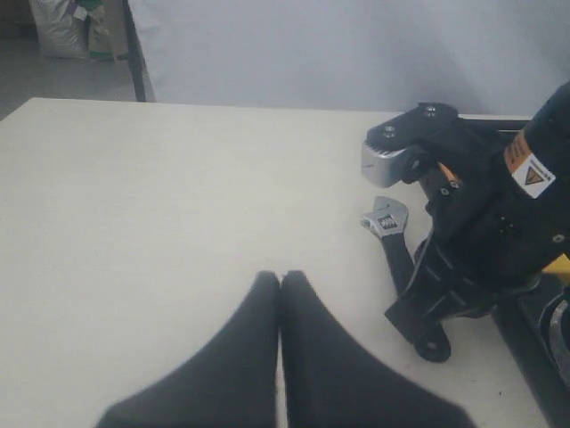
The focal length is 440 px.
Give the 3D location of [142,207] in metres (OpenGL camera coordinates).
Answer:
(-0.146, -0.014, -0.456)

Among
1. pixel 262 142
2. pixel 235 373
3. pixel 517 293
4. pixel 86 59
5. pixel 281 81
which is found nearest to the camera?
pixel 235 373

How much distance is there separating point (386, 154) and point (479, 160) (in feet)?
0.169

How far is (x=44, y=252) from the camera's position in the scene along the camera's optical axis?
0.405m

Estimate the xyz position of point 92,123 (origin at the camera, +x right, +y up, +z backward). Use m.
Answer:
(-0.260, 0.096, -0.600)

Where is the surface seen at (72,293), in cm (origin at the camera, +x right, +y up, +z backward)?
(-17.5, -8.3, -36.7)

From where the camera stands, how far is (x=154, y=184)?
0.486m

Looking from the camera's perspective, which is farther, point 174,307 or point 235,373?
point 174,307

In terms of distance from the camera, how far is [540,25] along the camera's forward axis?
66.5 cm

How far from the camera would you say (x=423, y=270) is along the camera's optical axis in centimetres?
28.1

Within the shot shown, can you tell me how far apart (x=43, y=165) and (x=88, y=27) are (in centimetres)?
261.2

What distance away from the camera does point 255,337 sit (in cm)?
8.1

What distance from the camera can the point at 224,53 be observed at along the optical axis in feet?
2.547

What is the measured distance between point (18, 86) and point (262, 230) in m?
2.639

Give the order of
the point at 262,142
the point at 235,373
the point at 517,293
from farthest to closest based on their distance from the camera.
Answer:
the point at 262,142, the point at 517,293, the point at 235,373

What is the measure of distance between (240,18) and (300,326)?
736 mm

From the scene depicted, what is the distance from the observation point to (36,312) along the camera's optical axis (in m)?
0.354

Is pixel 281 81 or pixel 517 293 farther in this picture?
pixel 281 81

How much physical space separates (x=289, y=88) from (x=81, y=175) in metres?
0.406

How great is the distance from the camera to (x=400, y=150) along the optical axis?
26.5 centimetres

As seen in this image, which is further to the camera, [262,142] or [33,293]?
[262,142]

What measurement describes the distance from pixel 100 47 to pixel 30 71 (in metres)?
0.431

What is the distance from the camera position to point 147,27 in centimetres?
78.0
